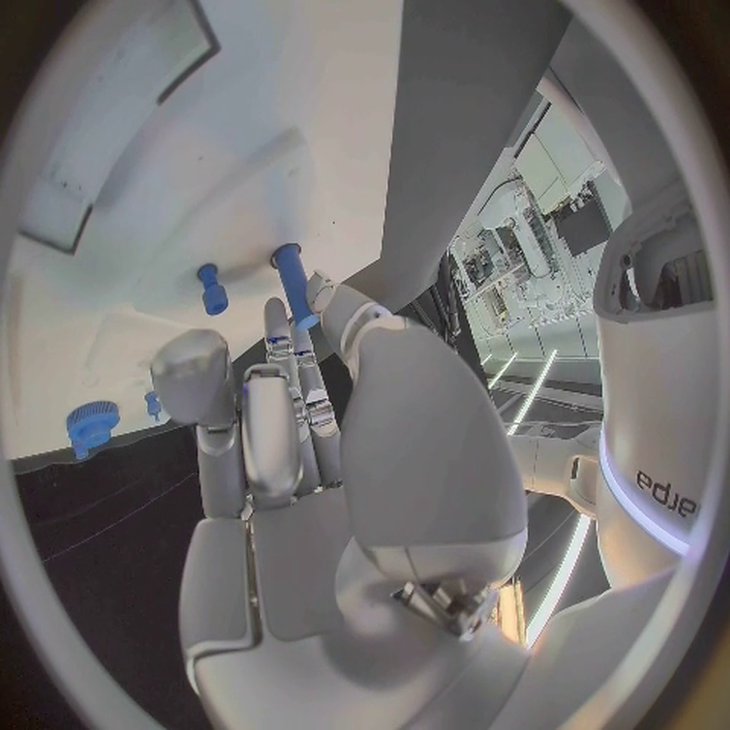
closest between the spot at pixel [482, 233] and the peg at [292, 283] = the peg at [292, 283]
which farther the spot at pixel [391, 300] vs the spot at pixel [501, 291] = the spot at pixel [501, 291]
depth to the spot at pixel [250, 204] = 7.7 cm
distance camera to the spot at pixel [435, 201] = 17.0 cm
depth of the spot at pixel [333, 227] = 13.2 cm
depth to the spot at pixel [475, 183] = 16.9 cm
